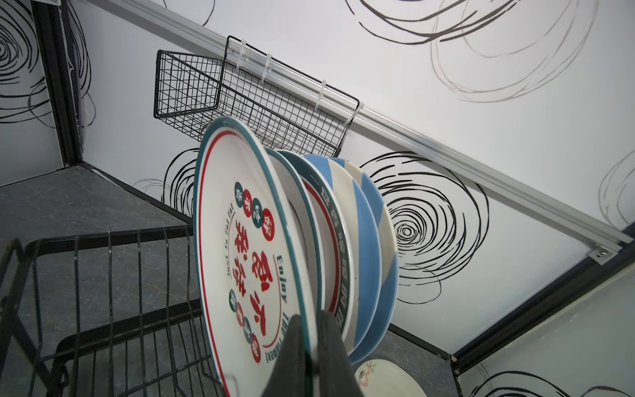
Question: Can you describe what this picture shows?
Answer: A gripper reaches toward a row of decorated plates standing in a black wire rack, with a black mesh basket hanging on a rail in front of a white wall patterned with black swirls.

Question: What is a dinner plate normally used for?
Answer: Serving food

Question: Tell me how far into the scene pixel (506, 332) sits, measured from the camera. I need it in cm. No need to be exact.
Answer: 51 cm

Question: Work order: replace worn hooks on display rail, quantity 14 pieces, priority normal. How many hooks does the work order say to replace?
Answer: 14 pieces

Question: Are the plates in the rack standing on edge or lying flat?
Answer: Standing on edge

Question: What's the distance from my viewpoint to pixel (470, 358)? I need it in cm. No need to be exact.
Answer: 56 cm

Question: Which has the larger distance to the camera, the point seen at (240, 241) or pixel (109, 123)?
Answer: pixel (109, 123)

